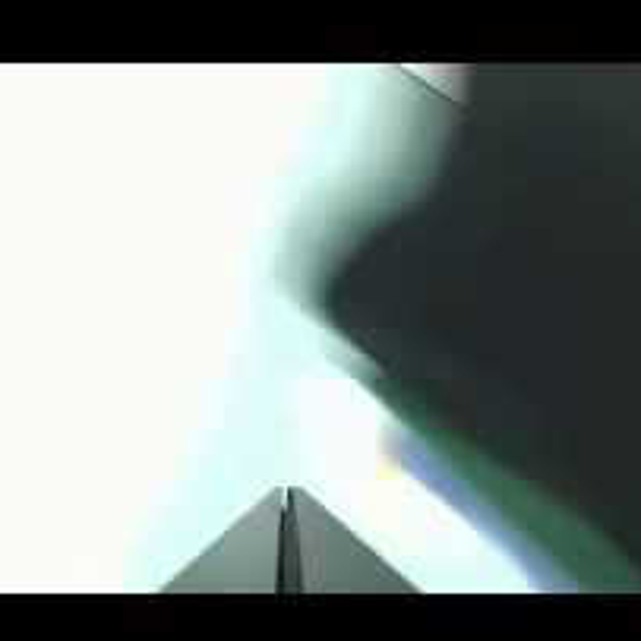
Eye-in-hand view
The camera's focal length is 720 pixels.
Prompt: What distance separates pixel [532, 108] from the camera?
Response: The depth is 389 mm.

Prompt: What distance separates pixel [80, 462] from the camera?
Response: The depth is 577 mm.

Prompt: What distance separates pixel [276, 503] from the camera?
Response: The depth is 179 mm.

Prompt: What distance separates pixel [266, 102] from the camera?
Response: The depth is 456 mm.

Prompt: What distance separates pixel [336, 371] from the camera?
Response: The depth is 472 mm.

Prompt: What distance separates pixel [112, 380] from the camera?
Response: The depth is 551 mm.

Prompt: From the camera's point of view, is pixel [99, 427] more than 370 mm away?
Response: yep

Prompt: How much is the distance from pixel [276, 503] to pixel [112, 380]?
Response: Around 401 mm, point to point.

